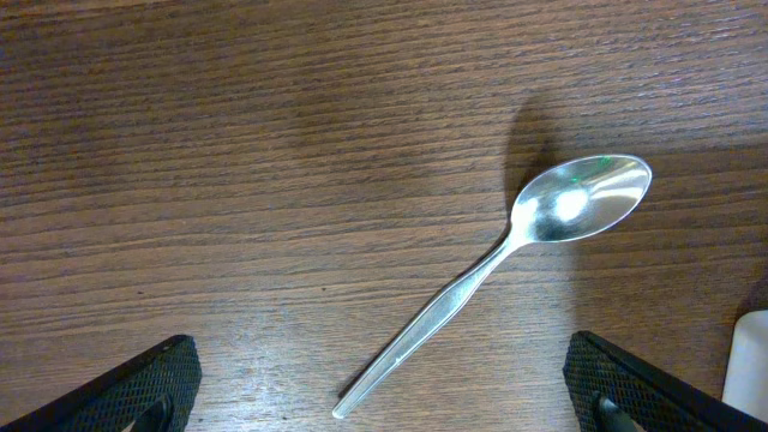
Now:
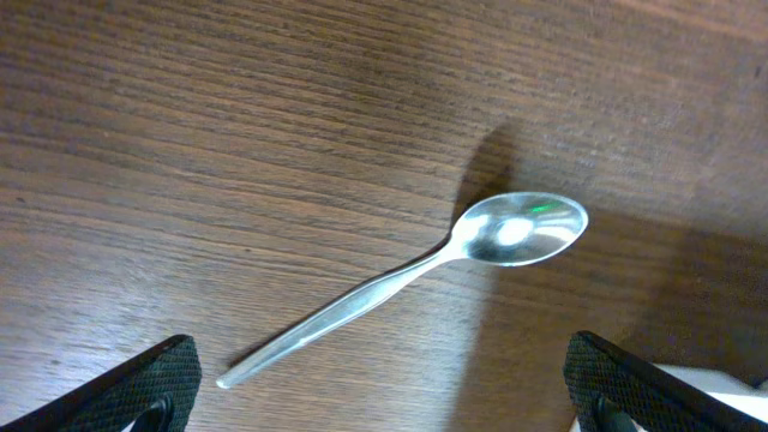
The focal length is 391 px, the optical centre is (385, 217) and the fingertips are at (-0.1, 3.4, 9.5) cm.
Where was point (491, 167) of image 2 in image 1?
[530, 145]
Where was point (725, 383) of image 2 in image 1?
out of view
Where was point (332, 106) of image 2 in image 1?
[357, 137]
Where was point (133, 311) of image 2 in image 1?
[246, 364]
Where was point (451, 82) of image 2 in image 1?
[462, 76]
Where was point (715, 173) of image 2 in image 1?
out of view
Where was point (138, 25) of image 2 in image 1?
[182, 126]
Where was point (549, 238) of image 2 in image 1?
[613, 200]
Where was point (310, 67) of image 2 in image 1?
[326, 111]
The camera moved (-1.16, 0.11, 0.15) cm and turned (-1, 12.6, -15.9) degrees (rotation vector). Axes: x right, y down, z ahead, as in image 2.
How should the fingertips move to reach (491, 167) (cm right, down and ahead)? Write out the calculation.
Same point in image 1: (530, 145)
Lens distortion: small
Without the rotation = (530, 145) rotated by (1, -12.6, 15.9) degrees = (453, 171)
Parallax in x = 453 - 491 = -38 px
Pixels from centre = 453 - 385 = 68 px
Depth = (focal length * move right - pixels from centre * move ahead) / parallax = (391 * (-1.16) - 68 * 0.15) / (-38) = (-453.56 - 10.2) / (-38) = -463.76 / (-38) = 12.2 cm
Right of the camera = (x - centre x) * depth / focal length = (491 - 385) * 12.2 / 391 = 3.3 cm
Down from the camera = (y - centre y) * depth / focal length = (167 - 217) * 12.2 / 391 = -1.6 cm
Offset = (right, down, depth) - fingertips = (3.3, -1.6, 12.2) - (-0.1, 3.4, 9.5) = (3.4, -5.0, 2.7) cm
Between the fingers? no
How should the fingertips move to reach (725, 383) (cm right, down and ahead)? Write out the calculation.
Same point in image 1: out of view, so can't triangulate
Depth by eye ~ 16.2 cm
Right of the camera ~ 14.3 cm
Down from the camera ~ 7.0 cm
Offset = (right, down, depth) - fingertips = (14.3, 7.0, 16.2) - (-0.1, 3.4, 9.5) = (14.4, 3.6, 6.7) cm
Between the fingers? no
